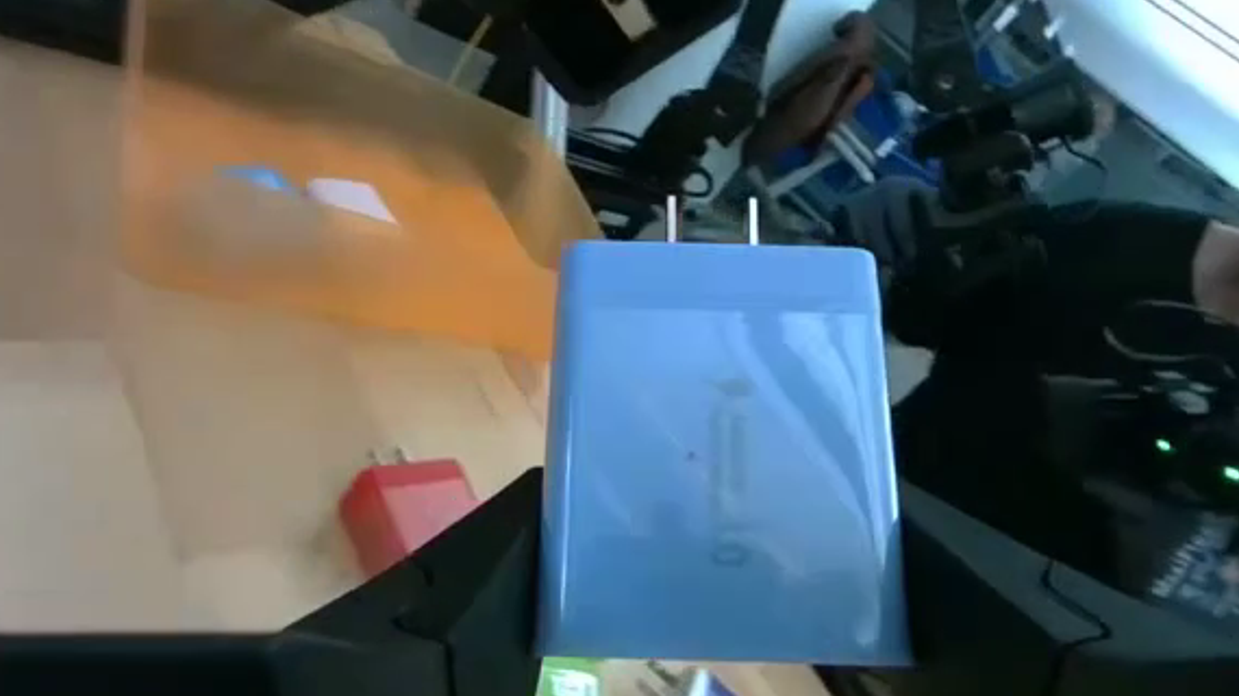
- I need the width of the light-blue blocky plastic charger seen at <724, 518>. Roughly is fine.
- I'd estimate 0.04 m.
